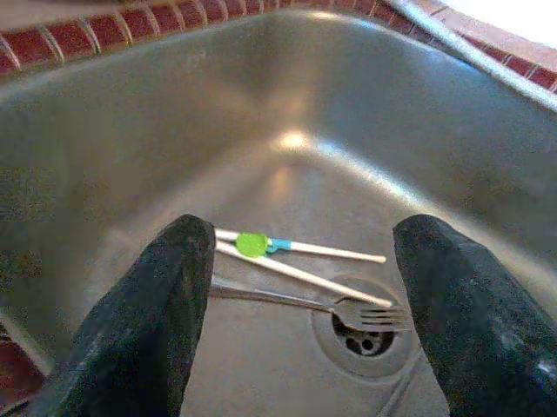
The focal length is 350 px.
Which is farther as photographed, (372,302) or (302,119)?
(302,119)

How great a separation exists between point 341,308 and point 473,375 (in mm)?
219

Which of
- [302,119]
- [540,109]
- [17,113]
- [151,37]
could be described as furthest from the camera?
[302,119]

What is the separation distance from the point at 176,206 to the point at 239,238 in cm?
5.8

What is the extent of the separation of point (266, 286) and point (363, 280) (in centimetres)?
8.2

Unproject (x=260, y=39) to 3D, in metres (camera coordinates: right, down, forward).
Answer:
(-0.014, -0.130, 0.273)

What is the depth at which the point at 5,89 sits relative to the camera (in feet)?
0.497

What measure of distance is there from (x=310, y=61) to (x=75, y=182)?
8.42 inches

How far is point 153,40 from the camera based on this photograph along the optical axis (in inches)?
7.97

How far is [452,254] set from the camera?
2.96 inches

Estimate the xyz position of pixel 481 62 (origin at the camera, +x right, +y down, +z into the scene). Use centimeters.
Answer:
(15.0, -10.6, 25.6)

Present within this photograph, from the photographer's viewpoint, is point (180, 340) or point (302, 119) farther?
point (302, 119)

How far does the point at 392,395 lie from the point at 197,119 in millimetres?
245

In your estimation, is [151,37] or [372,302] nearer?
[151,37]

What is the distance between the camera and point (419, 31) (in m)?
0.280

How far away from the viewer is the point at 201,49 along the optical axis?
0.234 m

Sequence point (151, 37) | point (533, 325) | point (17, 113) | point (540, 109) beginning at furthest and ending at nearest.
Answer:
1. point (540, 109)
2. point (151, 37)
3. point (17, 113)
4. point (533, 325)

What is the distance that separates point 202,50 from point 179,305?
0.209 meters

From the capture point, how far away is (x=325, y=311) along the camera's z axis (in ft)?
0.898

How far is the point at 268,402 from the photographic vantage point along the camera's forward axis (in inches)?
9.32

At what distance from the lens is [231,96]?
0.934ft

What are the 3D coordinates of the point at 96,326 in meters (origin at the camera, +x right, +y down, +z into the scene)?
(-0.030, 0.020, 0.058)

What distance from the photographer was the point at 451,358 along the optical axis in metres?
0.070
